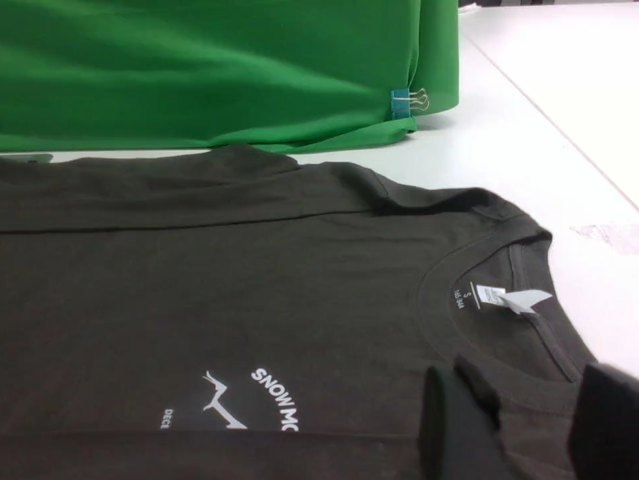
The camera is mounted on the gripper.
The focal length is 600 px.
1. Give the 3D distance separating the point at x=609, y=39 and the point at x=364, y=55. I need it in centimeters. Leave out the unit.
61.3
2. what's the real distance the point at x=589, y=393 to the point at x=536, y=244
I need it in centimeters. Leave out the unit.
40.2
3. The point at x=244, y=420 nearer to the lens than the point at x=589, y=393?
No.
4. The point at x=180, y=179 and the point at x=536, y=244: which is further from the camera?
point at x=180, y=179
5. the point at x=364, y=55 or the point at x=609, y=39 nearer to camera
point at x=364, y=55
